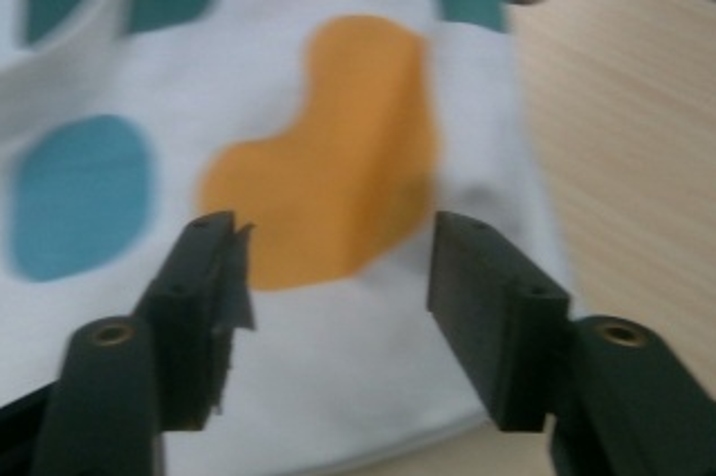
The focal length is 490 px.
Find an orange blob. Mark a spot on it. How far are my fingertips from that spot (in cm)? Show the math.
Where the fingertips would meet: pixel (327, 243), depth ≈ 11.2 cm
Orange blob: pixel (331, 171), depth ≈ 19.5 cm
Forward = object depth − fingertip depth = 19.5 − 11.2 = 8.3 cm
Right of the fingertips ≈ 0.8 cm
Down from the fingertips ≈ -2.4 cm
Distance = √(forward² + right² + down²) = √(8.3² + 0.8² + (-2.4)²) = 8.7 cm
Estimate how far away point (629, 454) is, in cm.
5.1
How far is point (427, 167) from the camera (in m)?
0.194
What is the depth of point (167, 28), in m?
0.219
